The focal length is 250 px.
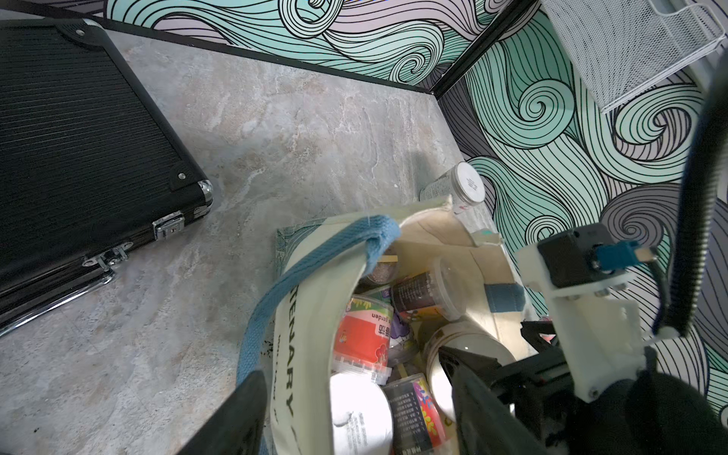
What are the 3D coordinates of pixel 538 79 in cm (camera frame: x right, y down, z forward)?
(42.8, -34.3, 60.9)

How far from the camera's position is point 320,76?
52.4 centimetres

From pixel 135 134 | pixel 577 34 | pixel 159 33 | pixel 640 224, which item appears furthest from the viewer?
pixel 640 224

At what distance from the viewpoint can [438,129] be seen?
2.325 ft

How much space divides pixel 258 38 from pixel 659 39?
682mm

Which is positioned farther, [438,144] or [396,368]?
[438,144]

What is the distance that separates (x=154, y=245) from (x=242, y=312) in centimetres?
11.7

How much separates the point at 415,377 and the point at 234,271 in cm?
23.6

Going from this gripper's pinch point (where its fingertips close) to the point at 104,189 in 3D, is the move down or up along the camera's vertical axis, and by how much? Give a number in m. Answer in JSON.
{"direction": "up", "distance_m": 0.085}

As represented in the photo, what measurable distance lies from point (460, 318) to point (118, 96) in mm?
411

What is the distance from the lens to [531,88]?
2.044ft

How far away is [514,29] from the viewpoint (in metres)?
0.617

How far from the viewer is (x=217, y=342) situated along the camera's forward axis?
0.278m

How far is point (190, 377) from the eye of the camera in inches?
10.08

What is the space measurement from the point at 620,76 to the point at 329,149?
1.811 feet

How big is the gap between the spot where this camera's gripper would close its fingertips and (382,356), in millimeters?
164

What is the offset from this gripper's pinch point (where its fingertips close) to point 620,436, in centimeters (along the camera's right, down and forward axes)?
(14.2, 5.3, 4.3)

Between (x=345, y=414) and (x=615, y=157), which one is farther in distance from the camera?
(x=615, y=157)

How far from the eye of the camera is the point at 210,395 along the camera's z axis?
260mm

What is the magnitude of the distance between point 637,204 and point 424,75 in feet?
1.865

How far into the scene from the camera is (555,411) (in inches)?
5.99

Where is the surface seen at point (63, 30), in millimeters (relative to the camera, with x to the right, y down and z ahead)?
(-282, -180, 243)

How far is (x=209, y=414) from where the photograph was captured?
254mm

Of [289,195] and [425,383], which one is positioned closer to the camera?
[425,383]

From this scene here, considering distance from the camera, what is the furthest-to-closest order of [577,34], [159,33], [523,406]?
[577,34] → [159,33] → [523,406]

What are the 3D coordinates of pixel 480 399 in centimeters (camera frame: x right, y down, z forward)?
(3.6, 4.7, 7.7)

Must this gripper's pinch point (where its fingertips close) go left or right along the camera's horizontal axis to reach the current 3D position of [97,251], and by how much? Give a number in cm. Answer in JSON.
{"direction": "left", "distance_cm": 22.0}
